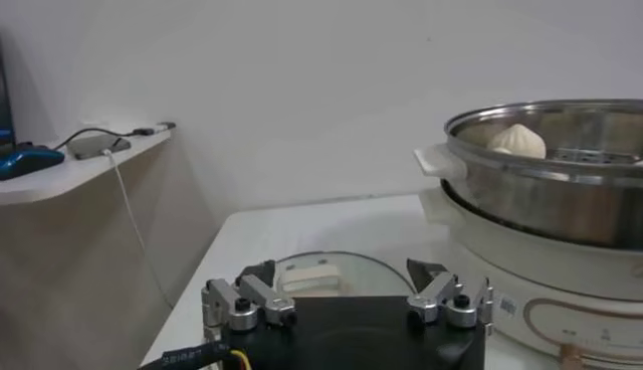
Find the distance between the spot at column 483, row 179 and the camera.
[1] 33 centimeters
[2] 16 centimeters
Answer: 1
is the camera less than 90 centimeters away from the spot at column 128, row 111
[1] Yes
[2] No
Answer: 1
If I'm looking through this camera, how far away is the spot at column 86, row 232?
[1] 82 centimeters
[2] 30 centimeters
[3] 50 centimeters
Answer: 1
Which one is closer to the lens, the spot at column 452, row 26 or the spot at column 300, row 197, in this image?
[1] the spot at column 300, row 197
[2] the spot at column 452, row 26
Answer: 2
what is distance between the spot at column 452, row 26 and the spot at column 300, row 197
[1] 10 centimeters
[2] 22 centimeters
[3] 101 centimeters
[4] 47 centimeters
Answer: 4
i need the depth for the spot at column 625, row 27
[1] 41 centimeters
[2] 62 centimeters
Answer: 2
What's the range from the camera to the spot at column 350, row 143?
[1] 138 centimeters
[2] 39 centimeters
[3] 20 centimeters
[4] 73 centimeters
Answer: 4
